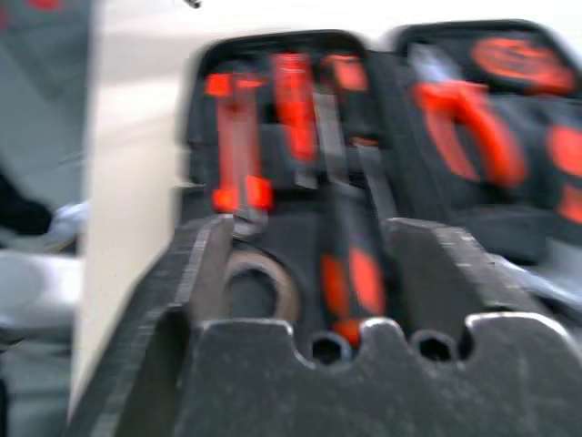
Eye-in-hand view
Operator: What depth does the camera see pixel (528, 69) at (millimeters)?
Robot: about 248 mm
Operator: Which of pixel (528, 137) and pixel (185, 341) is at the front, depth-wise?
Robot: pixel (185, 341)
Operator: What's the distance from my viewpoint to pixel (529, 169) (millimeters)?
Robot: about 213 mm
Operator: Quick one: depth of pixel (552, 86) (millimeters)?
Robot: about 240 mm
